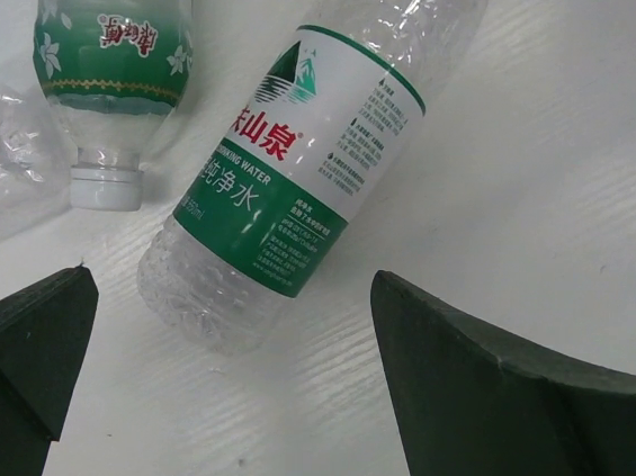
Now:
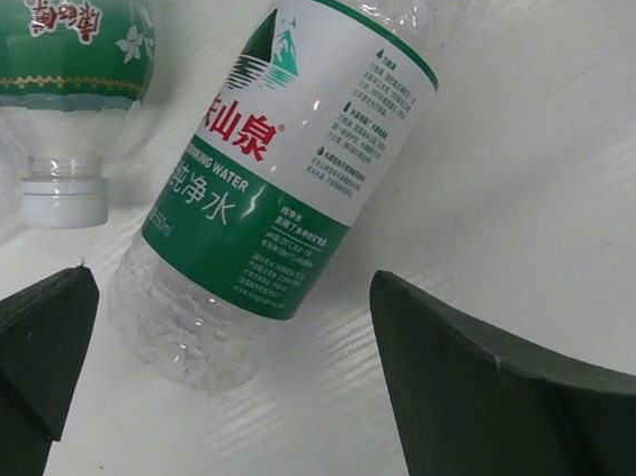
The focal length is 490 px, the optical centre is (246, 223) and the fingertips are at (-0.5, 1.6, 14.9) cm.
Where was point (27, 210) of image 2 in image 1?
[74, 193]
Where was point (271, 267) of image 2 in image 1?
[284, 249]
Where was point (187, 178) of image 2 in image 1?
[218, 172]
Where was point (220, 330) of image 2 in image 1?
[238, 299]
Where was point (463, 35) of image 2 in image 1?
[447, 73]
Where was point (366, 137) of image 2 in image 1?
[367, 148]
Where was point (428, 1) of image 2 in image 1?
[420, 44]
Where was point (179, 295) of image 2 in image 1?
[206, 267]
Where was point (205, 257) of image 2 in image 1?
[230, 236]
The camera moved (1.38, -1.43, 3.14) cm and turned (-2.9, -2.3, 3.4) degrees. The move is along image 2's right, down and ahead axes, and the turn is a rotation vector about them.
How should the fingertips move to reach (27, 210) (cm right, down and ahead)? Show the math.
Same point in image 1: (74, 193)
Lens distortion: small
Without the rotation = (74, 193) rotated by (2.9, 2.3, -3.4) degrees = (93, 178)
Shift in x = 93 - 27 = 66 px
Pixels from centre = 93 - 246 = -153 px
Depth = (focal length * move right - pixels from centre * move ahead) / shift = (490 * 1.38 - (-153) * 3.14) / 66 = (676.2 - (-480.42)) / 66 = 1156.62 / 66 = 17.5 cm
Right of the camera = (x - centre x) * depth / focal length = (27 - 246) * 17.5 / 490 = -7.8 cm
Down from the camera = (y - centre y) * depth / focal length = (210 - 223) * 17.5 / 490 = -0.5 cm
Offset = (right, down, depth) - fingertips = (-7.8, -0.5, 17.5) - (-0.5, 1.6, 14.9) = (-7.3, -2.1, 2.6) cm
Between the fingers? no
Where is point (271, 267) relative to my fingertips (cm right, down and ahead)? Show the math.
Same point in image 1: (284, 249)
Lens distortion: small
Without the rotation = (284, 249) rotated by (2.9, 2.3, -3.4) degrees = (305, 221)
Shift in y = 221 - 267 = -46 px
Pixels from centre = 221 - 223 = -2 px
Depth = (focal length * move down - pixels from centre * move ahead) / shift = (490 * (-1.43) - (-2) * 3.14) / (-46) = (-700.7 - (-6.28)) / (-46) = -694.42 / (-46) = 15.1 cm
Right of the camera = (x - centre x) * depth / focal length = (271 - 246) * 15.1 / 490 = 0.8 cm
Down from the camera = (y - centre y) * depth / focal length = (267 - 223) * 15.1 / 490 = 1.4 cm
Offset = (right, down, depth) - fingertips = (0.8, 1.4, 15.1) - (-0.5, 1.6, 14.9) = (1.3, -0.2, 0.2) cm
Between the fingers? yes
